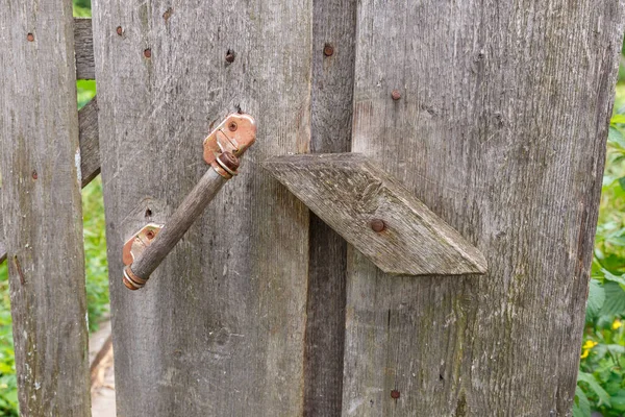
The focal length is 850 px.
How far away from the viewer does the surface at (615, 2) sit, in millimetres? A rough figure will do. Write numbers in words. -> five hundred seventy-two millimetres
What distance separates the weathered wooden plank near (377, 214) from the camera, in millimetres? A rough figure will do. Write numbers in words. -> five hundred eighty-four millimetres
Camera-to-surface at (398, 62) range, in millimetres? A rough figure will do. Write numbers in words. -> five hundred ninety-seven millimetres
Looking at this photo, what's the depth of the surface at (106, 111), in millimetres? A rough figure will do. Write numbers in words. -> six hundred fifty-two millimetres
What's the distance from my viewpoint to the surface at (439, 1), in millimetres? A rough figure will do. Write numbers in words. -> five hundred eighty-six millimetres
